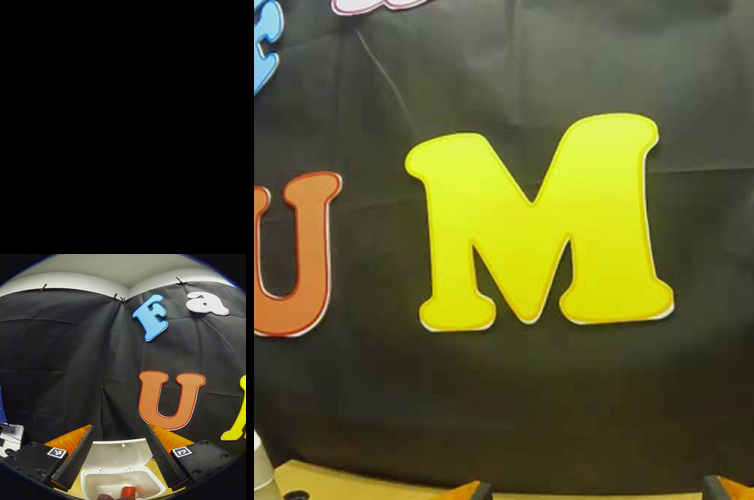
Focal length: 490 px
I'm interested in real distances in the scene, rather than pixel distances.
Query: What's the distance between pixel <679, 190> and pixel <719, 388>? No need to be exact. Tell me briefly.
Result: Pixel <679, 190> and pixel <719, 388> sit about 32 cm from each other.
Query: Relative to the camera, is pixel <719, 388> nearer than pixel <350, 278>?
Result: Yep.
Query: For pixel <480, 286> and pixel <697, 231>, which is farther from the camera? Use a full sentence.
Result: Of the two, pixel <480, 286> and pixel <697, 231>, the farther is pixel <480, 286>.
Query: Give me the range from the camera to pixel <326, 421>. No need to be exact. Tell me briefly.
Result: The distance between the lens and pixel <326, 421> is 77 cm.
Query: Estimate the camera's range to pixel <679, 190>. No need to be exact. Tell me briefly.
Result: Looking through the camera, pixel <679, 190> is about 59 cm away.
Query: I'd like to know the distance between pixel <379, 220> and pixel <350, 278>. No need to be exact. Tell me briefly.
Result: Pixel <379, 220> and pixel <350, 278> are 11 cm apart.
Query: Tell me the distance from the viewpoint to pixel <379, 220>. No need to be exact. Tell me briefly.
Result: From the lens, pixel <379, 220> is about 72 cm away.
